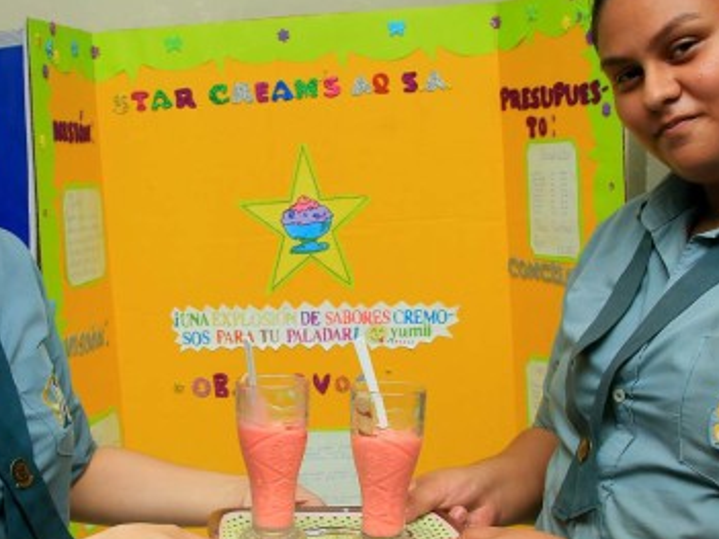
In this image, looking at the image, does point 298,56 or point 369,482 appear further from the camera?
point 298,56

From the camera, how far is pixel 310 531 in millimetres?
1619

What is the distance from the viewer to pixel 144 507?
1810 mm

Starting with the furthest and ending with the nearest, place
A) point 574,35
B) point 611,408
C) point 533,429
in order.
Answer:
point 574,35 → point 533,429 → point 611,408

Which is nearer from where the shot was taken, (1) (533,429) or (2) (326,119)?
(1) (533,429)

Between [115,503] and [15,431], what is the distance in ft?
1.23

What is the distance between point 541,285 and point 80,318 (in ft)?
3.21

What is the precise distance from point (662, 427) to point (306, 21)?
55.4 inches

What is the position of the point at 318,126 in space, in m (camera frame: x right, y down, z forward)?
(-0.09, -0.32, 2.58)

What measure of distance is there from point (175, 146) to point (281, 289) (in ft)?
1.31

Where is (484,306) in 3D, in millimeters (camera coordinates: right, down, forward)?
(277, 82, 2602)

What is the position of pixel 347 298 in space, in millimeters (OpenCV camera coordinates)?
(-28, 65, 2615)

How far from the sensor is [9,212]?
7.55 ft

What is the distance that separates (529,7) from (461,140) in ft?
1.05

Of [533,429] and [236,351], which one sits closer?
[533,429]

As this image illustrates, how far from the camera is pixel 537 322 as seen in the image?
2.51m

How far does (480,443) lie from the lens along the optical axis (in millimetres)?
2624

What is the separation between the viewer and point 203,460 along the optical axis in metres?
2.65

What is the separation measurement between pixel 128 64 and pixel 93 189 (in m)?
0.29

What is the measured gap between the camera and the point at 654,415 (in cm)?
147

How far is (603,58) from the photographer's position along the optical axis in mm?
1584

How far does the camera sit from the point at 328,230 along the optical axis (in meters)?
2.60

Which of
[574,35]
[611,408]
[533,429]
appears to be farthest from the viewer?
[574,35]
